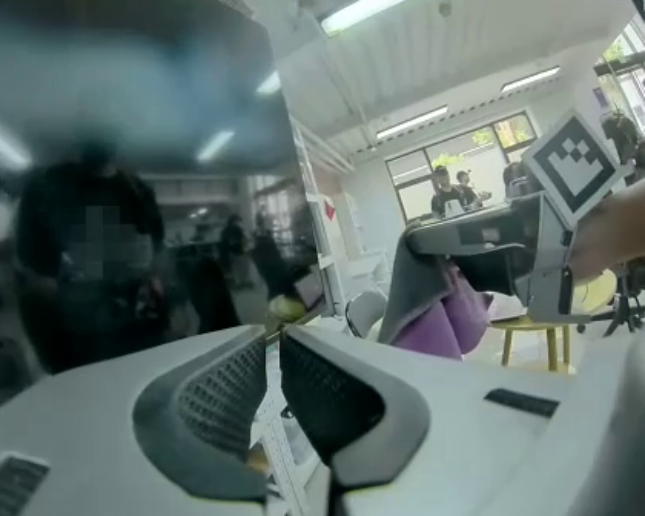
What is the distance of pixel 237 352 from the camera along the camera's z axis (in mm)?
88

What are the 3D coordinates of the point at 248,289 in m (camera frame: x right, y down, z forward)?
(-0.110, 0.050, 0.341)

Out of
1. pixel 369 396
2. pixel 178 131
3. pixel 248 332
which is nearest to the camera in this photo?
pixel 369 396

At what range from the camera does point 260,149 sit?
369mm

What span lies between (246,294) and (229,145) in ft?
0.776

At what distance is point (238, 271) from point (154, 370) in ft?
0.911

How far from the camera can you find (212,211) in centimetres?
29.3

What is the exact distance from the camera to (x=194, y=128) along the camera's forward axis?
26.4 cm

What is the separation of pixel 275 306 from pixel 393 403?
0.341 metres

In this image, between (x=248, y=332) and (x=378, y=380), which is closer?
(x=378, y=380)

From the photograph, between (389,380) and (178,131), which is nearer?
(389,380)

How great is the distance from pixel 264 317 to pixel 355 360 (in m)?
0.309

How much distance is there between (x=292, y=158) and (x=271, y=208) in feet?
0.450

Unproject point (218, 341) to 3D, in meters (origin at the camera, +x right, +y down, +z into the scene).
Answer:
(-0.041, 0.036, 0.089)

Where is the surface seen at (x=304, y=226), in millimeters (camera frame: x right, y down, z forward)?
(-34, -62, 456)

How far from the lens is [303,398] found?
3.98 inches

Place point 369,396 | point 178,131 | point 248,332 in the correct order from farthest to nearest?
point 178,131 > point 248,332 > point 369,396

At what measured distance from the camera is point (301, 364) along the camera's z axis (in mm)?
99

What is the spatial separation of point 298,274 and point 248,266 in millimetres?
116

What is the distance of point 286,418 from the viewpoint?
1.657 ft

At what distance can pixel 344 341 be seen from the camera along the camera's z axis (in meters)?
0.097

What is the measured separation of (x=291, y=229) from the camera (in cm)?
42.3

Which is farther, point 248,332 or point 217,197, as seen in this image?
point 217,197
